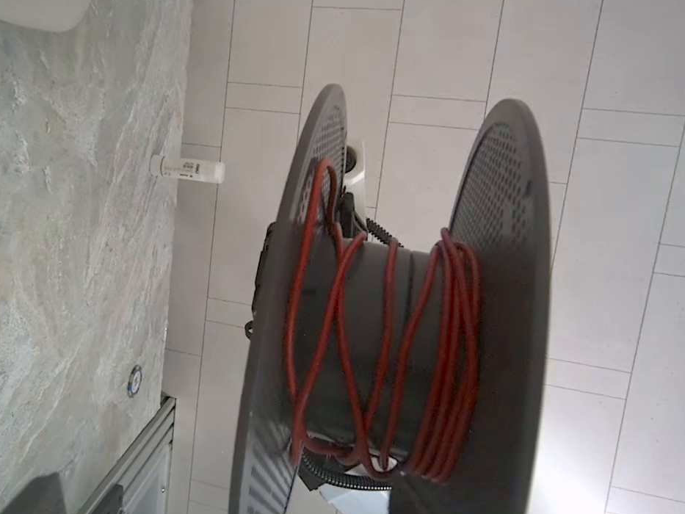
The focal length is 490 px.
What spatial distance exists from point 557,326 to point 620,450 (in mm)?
196

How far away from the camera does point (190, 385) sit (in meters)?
0.849

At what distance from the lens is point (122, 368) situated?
59.7 centimetres

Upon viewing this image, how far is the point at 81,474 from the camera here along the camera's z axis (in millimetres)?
526

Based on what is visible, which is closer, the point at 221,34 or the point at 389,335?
the point at 389,335

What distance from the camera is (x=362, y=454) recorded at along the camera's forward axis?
183 mm

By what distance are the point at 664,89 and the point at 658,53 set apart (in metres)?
0.046

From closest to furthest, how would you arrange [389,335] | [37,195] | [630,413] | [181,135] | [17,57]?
1. [389,335]
2. [17,57]
3. [37,195]
4. [181,135]
5. [630,413]

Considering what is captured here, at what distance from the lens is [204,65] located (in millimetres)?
746

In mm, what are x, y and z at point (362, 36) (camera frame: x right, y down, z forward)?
(23, -310, 746)

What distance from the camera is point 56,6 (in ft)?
0.929

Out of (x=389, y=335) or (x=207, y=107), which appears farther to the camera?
(x=207, y=107)

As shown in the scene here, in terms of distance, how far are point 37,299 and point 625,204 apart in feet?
2.546

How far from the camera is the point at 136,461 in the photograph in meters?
0.692

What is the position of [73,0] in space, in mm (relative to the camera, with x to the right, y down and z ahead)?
(-180, -162, 289)

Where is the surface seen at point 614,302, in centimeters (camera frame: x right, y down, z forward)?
(37.3, 5.7, 82.7)

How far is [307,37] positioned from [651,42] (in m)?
0.460

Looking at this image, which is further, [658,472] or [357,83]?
[658,472]

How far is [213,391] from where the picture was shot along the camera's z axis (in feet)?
2.790

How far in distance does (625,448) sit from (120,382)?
745mm

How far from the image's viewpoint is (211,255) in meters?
0.805

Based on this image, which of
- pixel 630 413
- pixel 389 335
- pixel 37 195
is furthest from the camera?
pixel 630 413

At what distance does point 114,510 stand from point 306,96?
0.607 metres
